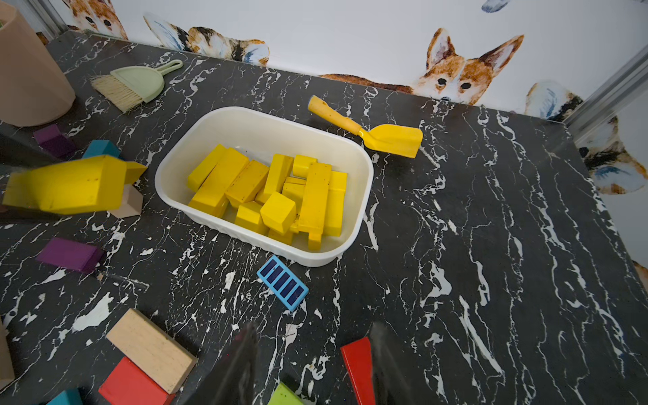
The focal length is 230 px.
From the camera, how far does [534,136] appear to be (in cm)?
41.7

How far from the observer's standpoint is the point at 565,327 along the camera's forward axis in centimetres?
26.1

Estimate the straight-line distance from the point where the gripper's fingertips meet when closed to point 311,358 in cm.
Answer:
17.3

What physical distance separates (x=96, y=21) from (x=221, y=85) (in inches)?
15.88

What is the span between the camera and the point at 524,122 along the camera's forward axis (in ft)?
1.427

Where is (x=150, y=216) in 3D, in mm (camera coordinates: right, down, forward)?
(-222, 14, 308)

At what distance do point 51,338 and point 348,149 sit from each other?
1.263 ft

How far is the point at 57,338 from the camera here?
23.7cm

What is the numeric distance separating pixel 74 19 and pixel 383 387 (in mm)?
919

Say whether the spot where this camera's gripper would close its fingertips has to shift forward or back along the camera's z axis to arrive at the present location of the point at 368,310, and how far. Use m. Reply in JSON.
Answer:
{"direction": "forward", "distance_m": 0.167}

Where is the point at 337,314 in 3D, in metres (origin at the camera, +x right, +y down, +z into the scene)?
(0.026, 0.116, 0.258)

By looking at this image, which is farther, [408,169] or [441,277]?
[408,169]

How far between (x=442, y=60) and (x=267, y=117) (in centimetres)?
36.7

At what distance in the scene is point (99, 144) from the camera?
1.090 feet

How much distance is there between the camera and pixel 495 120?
17.09 inches

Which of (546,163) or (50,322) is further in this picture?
(546,163)

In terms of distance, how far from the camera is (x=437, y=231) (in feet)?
1.031

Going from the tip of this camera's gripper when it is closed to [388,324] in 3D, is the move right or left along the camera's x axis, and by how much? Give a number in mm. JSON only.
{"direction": "right", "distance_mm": 84}

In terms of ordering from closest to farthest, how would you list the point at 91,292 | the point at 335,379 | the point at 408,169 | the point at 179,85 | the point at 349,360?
the point at 335,379, the point at 349,360, the point at 91,292, the point at 408,169, the point at 179,85

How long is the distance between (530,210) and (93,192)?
1.722 ft

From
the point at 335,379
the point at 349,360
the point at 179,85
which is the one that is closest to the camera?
the point at 335,379

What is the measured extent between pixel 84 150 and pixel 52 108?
87mm

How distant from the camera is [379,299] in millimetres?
268

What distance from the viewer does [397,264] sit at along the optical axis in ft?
0.949

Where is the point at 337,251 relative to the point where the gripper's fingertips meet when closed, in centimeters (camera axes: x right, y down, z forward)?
(2.2, -0.8, 13.0)

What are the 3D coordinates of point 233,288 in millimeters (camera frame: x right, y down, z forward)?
(-95, 91, 268)

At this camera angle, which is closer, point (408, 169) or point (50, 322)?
point (50, 322)
